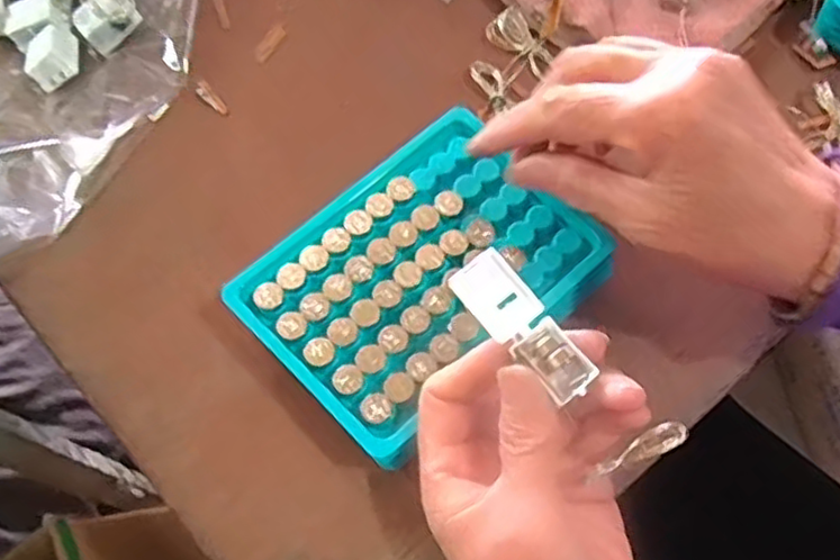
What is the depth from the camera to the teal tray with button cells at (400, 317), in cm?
30.8
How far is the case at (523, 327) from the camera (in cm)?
24.4
